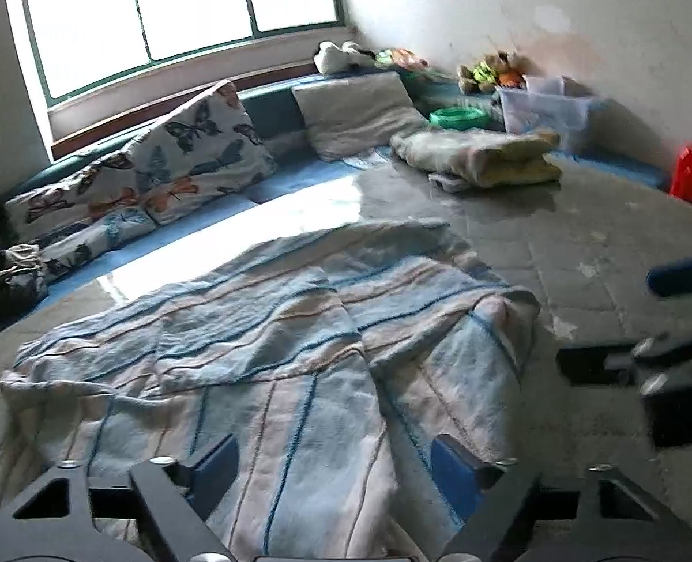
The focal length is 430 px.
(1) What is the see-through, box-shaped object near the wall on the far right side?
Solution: It is a clear plastic storage bin.
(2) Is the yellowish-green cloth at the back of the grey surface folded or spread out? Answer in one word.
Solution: Folded
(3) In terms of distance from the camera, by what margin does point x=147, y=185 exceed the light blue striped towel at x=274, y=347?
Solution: about 1345mm
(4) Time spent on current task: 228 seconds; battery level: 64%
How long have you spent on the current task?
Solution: 228 seconds
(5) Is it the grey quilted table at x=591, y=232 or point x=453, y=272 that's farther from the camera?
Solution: the grey quilted table at x=591, y=232
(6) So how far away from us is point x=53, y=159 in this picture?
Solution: about 1673mm
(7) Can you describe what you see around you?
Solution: A large striped cloth in light blue and pale pink lies rumpled on a grey quilted surface in front of me. Behind it are butterfly-print cushions and a plain pale cushion on blue seating below a bright window. Soft toys, a green plastic item and a clear bin sit toward the back corner.
